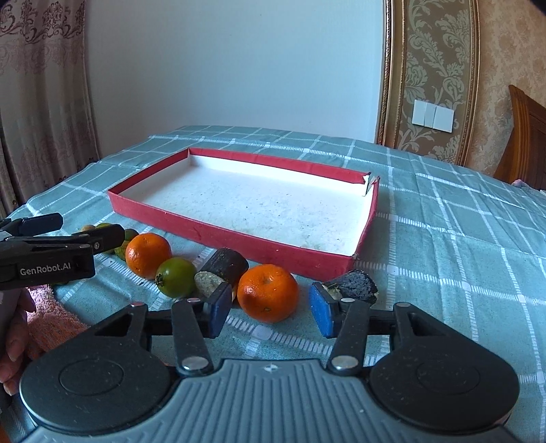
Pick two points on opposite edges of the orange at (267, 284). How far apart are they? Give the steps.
Actual size ≈ 4.4 cm
Edge pixels: (267, 264), (267, 322)
Apparent size = 322 - 264 = 58 px
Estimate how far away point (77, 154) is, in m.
0.92
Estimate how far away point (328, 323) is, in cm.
9.3
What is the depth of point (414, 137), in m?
0.77
